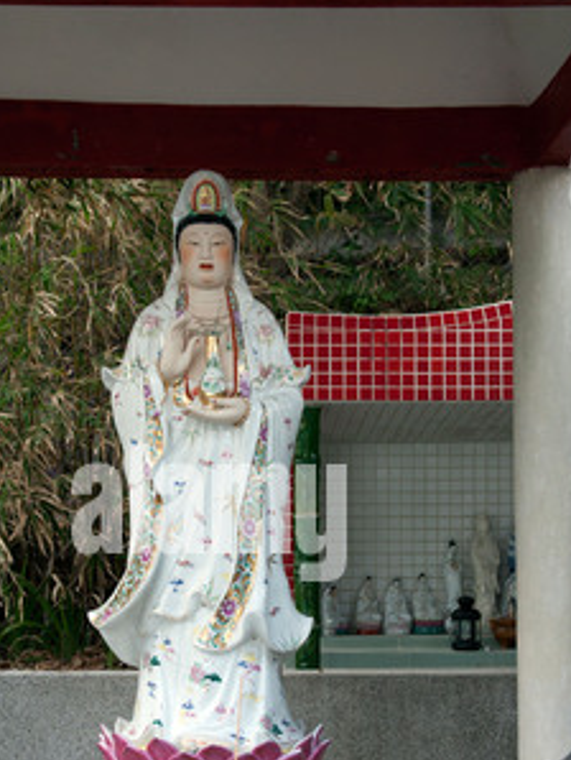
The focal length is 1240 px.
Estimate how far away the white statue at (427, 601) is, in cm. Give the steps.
Opposite edges: (421, 572), (429, 632)
True size: about 36.0 cm
Apparent size = sqrt((429 - 421)^2 + (632 - 572)^2) = 61 px
Depth = focal length * true size / apparent size = 1240 * 36.0 / 61 = 731.8 cm
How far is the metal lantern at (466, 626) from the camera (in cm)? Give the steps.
Opposite edges: (466, 594), (466, 651)
True size: about 31.9 cm
Apparent size = 651 - 594 = 57 px
Depth = focal length * true size / apparent size = 1240 * 31.9 / 57 = 694.0 cm
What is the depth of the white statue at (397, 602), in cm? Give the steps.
Opposite edges: (397, 576), (397, 636)
True size: about 35.3 cm
Apparent size = 636 - 576 = 60 px
Depth = focal length * true size / apparent size = 1240 * 35.3 / 60 = 729.5 cm
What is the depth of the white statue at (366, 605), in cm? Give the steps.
Opposite edges: (368, 575), (368, 635)
True size: about 35.4 cm
Apparent size = 635 - 575 = 60 px
Depth = focal length * true size / apparent size = 1240 * 35.4 / 60 = 731.6 cm
